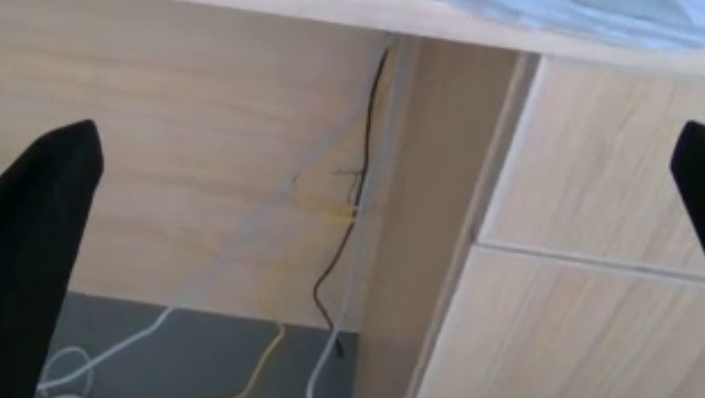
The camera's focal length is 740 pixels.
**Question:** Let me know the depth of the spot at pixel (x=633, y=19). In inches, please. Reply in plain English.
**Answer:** From the lens, the spot at pixel (x=633, y=19) is about 12.4 inches away.

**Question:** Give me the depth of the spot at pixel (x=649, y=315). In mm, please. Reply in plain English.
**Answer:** From the lens, the spot at pixel (x=649, y=315) is about 485 millimetres away.

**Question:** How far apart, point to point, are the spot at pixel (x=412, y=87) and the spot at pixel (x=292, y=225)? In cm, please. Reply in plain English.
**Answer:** In the real scene, the spot at pixel (x=412, y=87) and the spot at pixel (x=292, y=225) are separated by 34.2 centimetres, point to point.

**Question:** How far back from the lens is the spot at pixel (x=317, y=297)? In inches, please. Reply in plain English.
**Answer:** From the viewpoint of this photo, the spot at pixel (x=317, y=297) is 50.4 inches away.

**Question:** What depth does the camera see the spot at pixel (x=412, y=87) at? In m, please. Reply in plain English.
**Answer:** The distance from the camera to the spot at pixel (x=412, y=87) is 0.934 metres.

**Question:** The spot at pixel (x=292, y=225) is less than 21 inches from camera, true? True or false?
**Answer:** false

